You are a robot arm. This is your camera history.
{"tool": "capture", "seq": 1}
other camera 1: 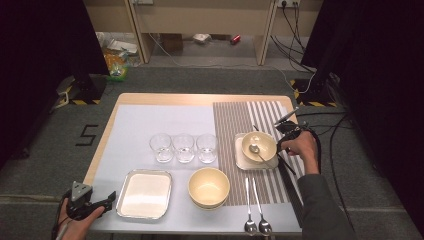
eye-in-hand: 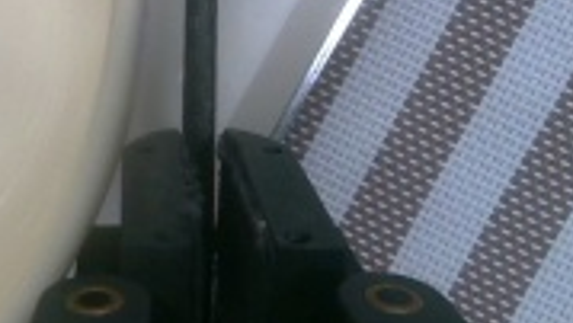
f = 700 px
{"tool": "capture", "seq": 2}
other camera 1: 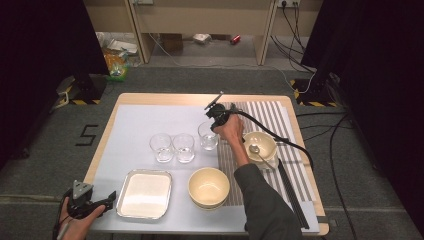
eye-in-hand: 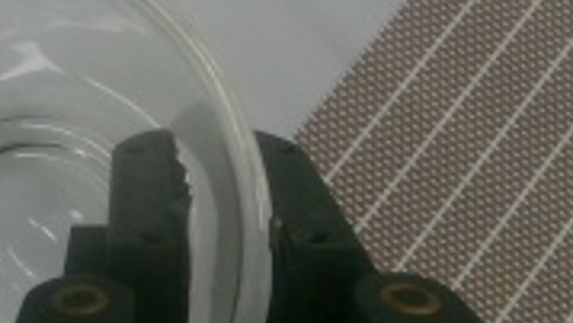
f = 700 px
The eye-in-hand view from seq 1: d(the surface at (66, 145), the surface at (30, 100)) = 1.1cm
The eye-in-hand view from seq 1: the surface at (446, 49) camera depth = 13.2cm
